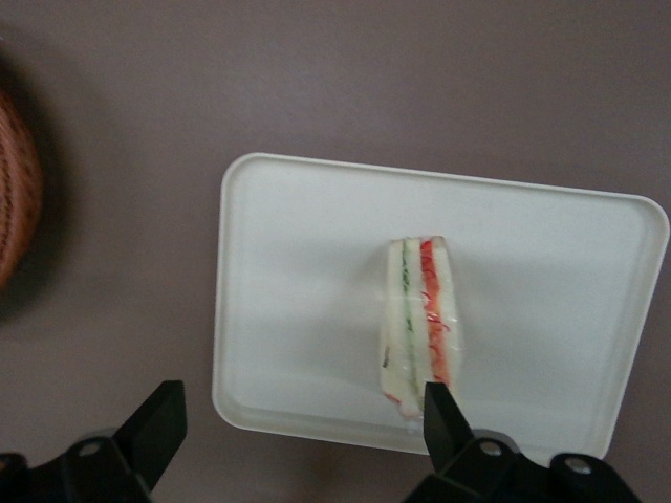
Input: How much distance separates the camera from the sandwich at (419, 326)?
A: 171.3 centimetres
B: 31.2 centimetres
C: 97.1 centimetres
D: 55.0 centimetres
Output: B
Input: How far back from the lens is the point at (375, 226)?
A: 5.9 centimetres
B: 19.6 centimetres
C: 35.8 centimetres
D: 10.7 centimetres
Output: C
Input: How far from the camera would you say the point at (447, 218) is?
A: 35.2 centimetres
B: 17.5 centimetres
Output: A
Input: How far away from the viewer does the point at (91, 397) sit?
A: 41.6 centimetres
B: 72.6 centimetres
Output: A
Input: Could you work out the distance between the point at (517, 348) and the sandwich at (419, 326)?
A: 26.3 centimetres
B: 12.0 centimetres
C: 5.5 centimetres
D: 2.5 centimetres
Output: B
